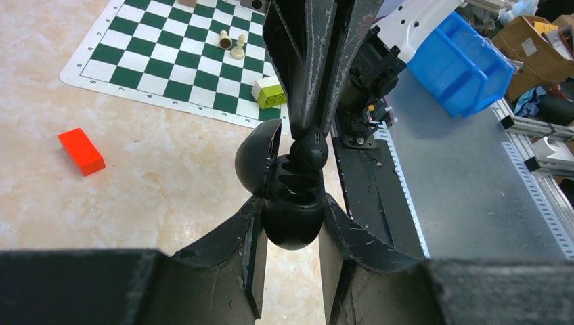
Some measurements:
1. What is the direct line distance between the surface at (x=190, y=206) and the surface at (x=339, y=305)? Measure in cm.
Around 32.7 cm.
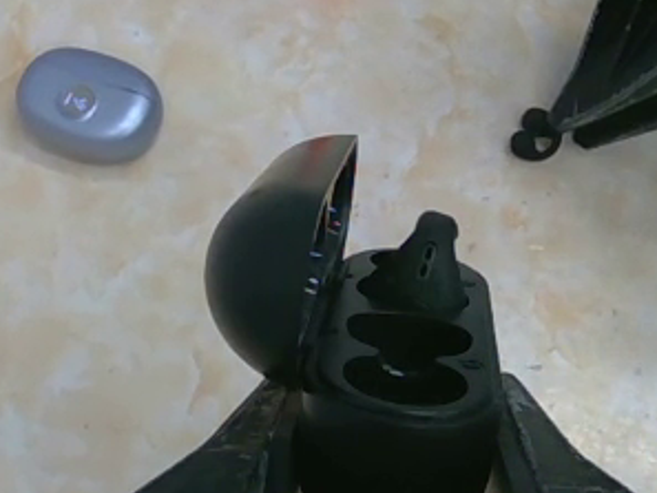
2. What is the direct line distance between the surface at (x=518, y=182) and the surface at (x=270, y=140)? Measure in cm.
Around 11.8 cm.
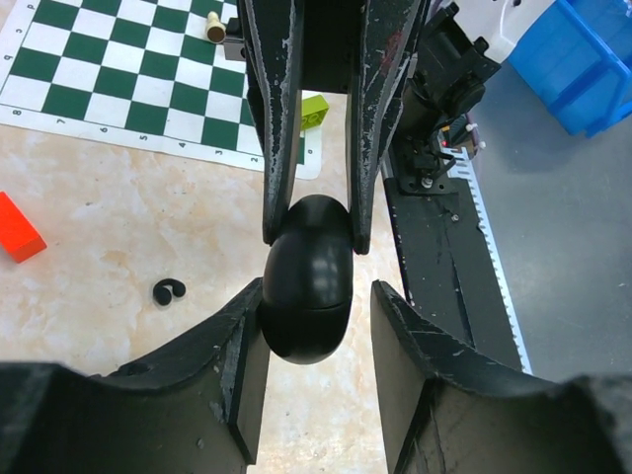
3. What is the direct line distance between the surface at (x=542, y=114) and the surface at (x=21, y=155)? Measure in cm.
Around 67.2 cm.
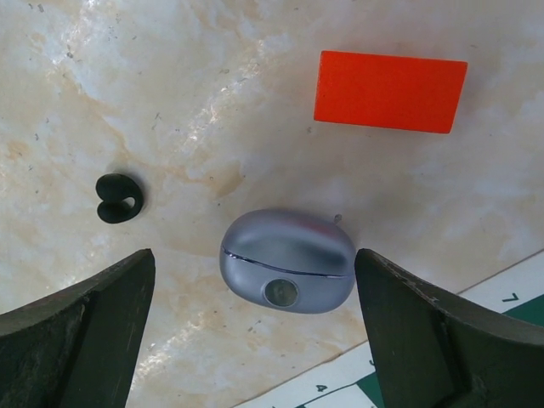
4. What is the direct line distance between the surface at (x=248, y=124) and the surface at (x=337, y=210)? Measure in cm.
Around 5.8 cm.
